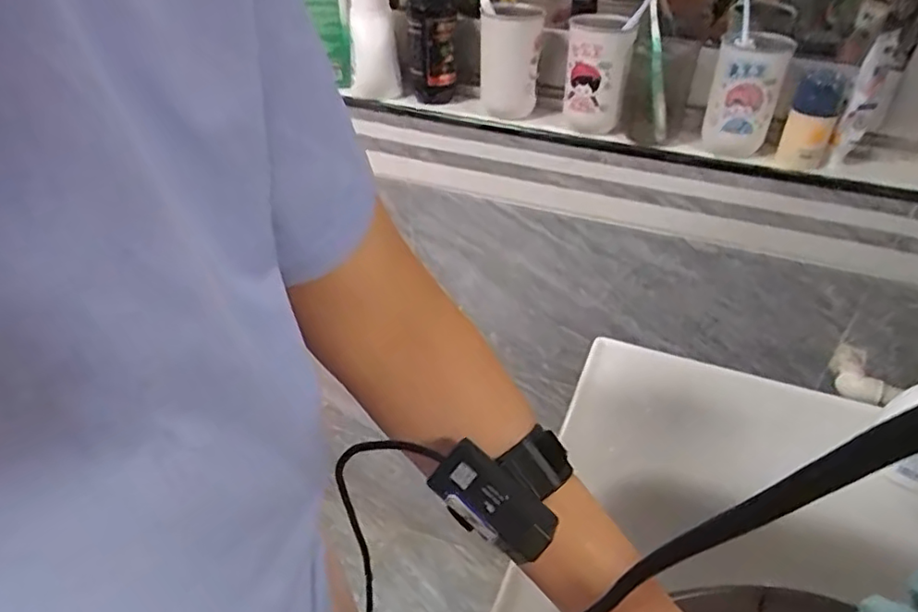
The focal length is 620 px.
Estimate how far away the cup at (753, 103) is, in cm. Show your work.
Edges: (761, 31), (730, 157)
Real size ≈ 14.9 cm
Size in the image = sqrt((761 - 730)^2 + (157 - 31)^2) = 130 px
Distance = focal length * real size / size in the image = 620 * 14.9 / 130 = 71.1 cm
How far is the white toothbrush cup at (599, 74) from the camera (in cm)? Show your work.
Edges: (605, 14), (590, 135)
Real size ≈ 14.8 cm
Size in the image = sqrt((605 - 590)^2 + (135 - 14)^2) = 122 px
Distance = focal length * real size / size in the image = 620 * 14.8 / 122 = 75.2 cm
